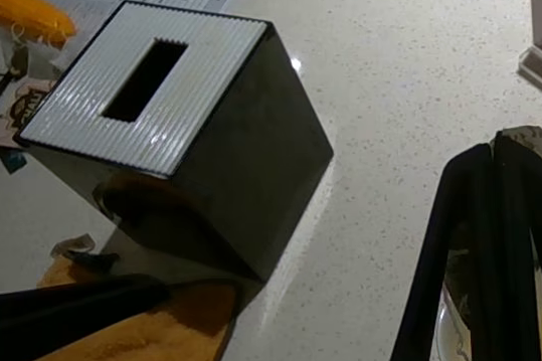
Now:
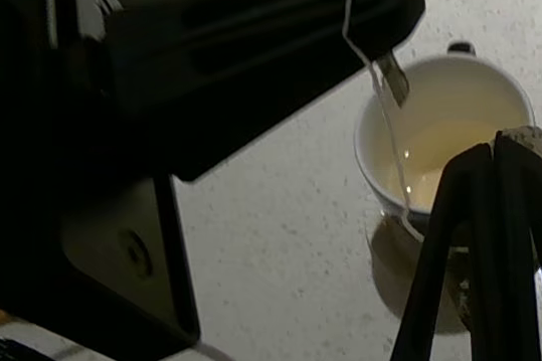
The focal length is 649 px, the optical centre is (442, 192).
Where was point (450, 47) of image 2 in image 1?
hidden
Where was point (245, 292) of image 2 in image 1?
out of view
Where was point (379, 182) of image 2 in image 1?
out of view
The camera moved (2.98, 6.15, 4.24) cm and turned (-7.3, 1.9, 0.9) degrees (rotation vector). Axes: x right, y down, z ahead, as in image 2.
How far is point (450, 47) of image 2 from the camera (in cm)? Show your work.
Same point in image 1: hidden, so can't triangulate
Depth ≈ 45.0 cm
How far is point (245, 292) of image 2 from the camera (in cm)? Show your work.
Same point in image 1: out of view, so can't triangulate
Depth ≈ 40.7 cm
